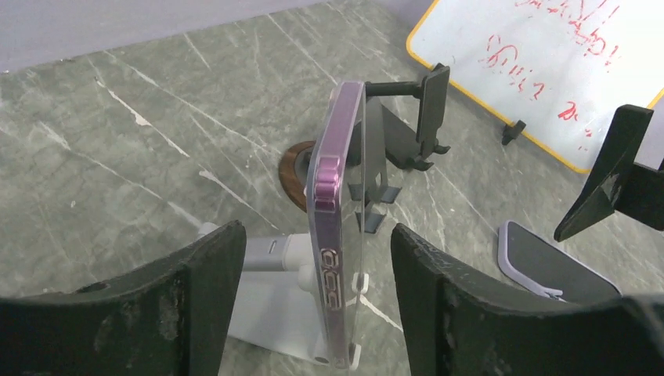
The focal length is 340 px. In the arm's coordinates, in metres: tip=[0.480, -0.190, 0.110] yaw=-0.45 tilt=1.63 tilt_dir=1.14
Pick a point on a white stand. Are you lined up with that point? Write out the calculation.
White stand: pixel (275, 320)
Where the gripper would land if it went straight down: (317, 229)
Gap right in the image ≈ 0.004 m
Gap up in the image ≈ -0.004 m
Image right, in the arm's axes = (cos(yaw), sin(yaw)) = (cos(-0.45), sin(-0.45)) = (0.900, -0.435)
Image up, in the arm's axes = (-sin(yaw), cos(yaw)) = (0.435, 0.900)
Move = gap right * image right + gap up * image up = 0.004 * (0.900, -0.435) + (-0.004) * (0.435, 0.900) = (0.002, -0.005) m
Target = tip + move = (0.480, -0.190) + (0.002, -0.005) = (0.482, -0.195) m
Distance to move = sqrt(0.002^2 + (-0.005)^2) = 0.005 m
Lined up (within 0.02 m)? 0.005 < 0.02, so yes
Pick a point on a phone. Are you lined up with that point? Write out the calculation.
Phone: pixel (337, 231)
Where the gripper would land if it went straight down: (317, 229)
Gap right in the image ≈ -0.004 m
Gap up in the image ≈ -0.025 m
Image right, in the arm's axes = (cos(yaw), sin(yaw)) = (cos(-0.45), sin(-0.45)) = (0.900, -0.435)
Image up, in the arm's axes = (-sin(yaw), cos(yaw)) = (0.435, 0.900)
Move = gap right * image right + gap up * image up = -0.004 * (0.900, -0.435) + (-0.025) * (0.435, 0.900) = (-0.014, -0.021) m
Target = tip + move = (0.480, -0.190) + (-0.014, -0.021) = (0.466, -0.211) m
Distance to move = sqrt((-0.014)^2 + (-0.021)^2) = 0.025 m
Lined up (within 0.02 m)? 0.025 >= 0.02, so no
